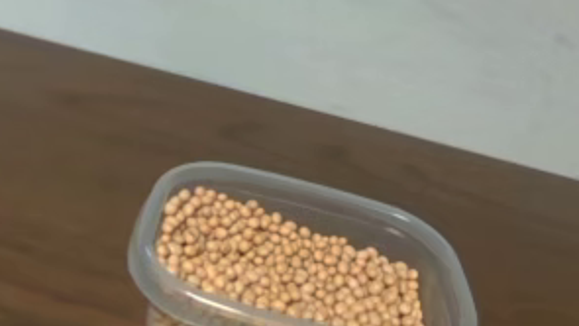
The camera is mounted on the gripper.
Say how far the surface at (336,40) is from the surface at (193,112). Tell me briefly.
Around 15.6 cm, point to point.
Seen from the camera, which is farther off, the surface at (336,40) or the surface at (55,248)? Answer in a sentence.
The surface at (336,40) lies farther out.
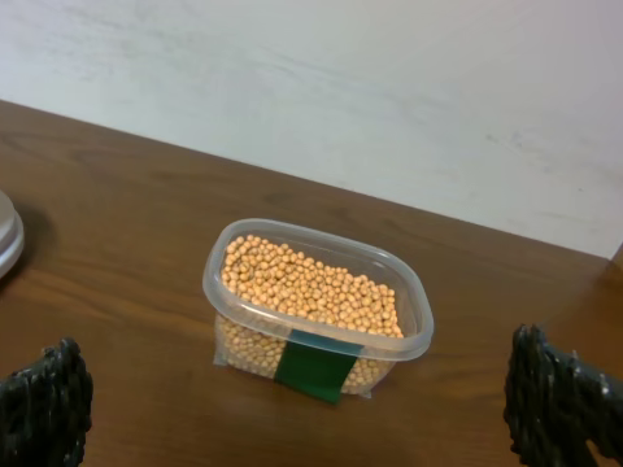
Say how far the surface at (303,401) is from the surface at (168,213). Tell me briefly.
Around 25.2 cm, point to point.
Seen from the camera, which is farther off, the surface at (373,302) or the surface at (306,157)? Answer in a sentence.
The surface at (306,157) lies farther out.
